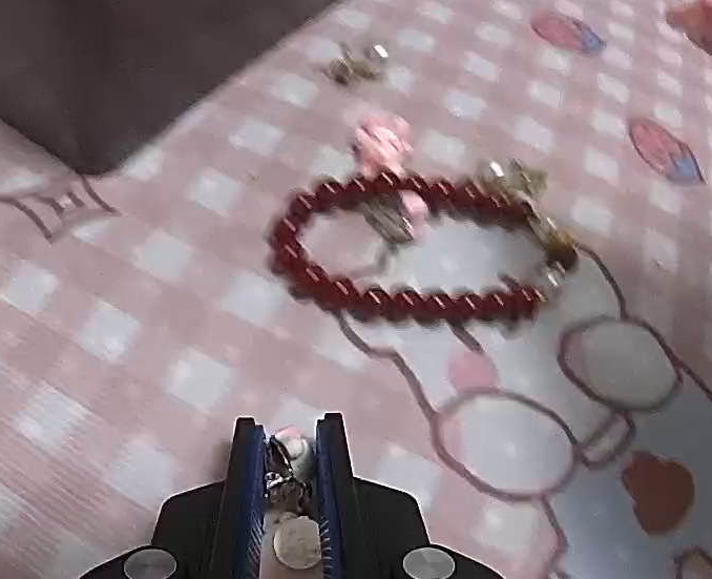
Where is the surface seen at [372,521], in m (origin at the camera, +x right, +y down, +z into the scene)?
(0.003, 0.033, 0.089)

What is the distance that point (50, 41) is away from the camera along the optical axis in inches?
5.09

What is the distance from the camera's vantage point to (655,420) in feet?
0.493

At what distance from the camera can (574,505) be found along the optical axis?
0.135 meters

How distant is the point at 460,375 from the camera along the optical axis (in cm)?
14.9

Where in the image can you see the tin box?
[140, 8]

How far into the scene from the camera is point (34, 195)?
15.8 centimetres

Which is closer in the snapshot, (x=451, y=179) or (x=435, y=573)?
(x=435, y=573)

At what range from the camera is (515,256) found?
0.171m

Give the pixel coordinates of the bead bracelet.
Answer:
[402, 261]

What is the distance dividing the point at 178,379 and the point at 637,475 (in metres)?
0.110

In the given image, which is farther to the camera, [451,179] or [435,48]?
[435,48]

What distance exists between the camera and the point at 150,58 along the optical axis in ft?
0.503

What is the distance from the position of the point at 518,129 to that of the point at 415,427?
109 mm

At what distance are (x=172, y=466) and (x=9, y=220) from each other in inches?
3.19

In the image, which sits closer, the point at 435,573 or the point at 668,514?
the point at 435,573

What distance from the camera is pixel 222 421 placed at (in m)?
0.134

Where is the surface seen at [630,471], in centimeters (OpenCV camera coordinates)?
(6.6, 4.3, 14.2)

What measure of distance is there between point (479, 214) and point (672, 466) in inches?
3.34
